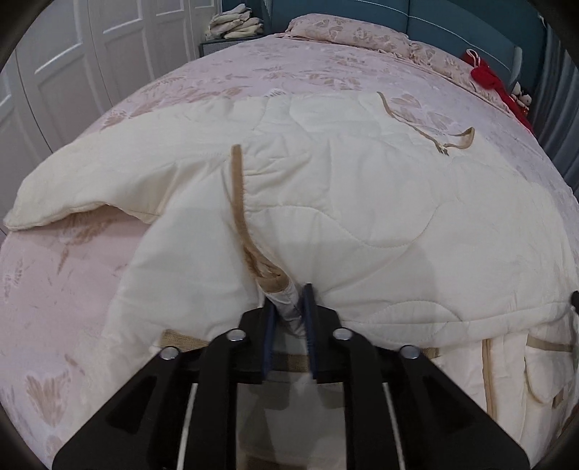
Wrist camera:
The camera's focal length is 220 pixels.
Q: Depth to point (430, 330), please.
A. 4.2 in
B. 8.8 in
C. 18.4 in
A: A.
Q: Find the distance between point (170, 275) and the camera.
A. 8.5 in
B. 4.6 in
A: B.
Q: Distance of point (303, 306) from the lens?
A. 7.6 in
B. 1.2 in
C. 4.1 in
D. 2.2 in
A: C.
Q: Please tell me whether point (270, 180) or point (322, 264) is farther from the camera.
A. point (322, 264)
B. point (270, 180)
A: B.
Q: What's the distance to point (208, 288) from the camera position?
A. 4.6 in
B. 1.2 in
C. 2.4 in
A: A.
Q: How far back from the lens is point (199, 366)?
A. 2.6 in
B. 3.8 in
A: A.
